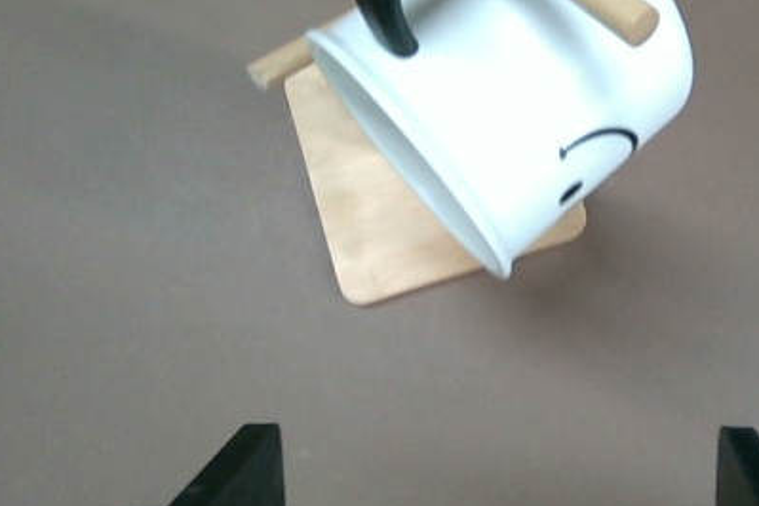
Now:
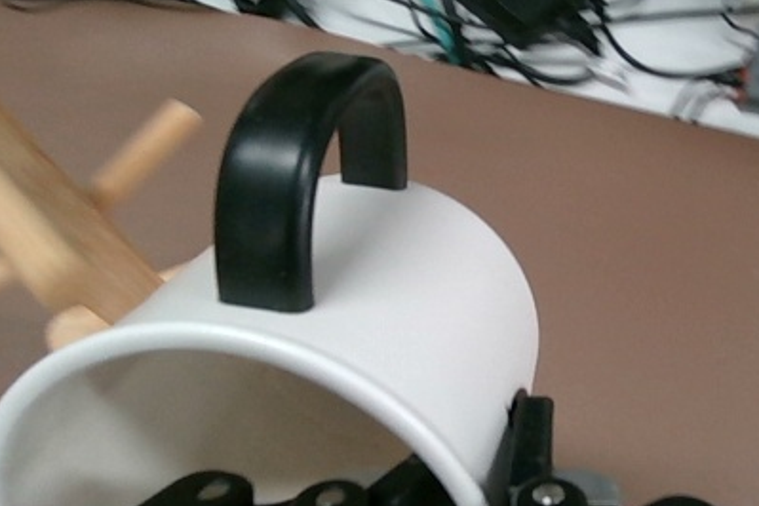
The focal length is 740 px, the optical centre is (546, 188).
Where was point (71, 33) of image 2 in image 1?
out of view
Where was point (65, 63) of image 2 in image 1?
out of view
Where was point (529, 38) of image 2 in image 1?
out of view
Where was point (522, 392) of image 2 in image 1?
moved
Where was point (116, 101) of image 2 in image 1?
out of view
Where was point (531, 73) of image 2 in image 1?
out of view
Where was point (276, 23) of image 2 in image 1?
out of view
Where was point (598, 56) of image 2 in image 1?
out of view
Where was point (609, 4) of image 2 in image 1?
out of view
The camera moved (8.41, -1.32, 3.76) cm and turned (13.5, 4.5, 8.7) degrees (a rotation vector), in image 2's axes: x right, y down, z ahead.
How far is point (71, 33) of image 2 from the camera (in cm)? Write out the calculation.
Match in image 1: out of view, so can't triangulate
Depth by eye ≈ 53.9 cm
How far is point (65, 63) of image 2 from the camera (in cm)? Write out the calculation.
Match in image 1: out of view, so can't triangulate
Depth by eye ≈ 52.7 cm
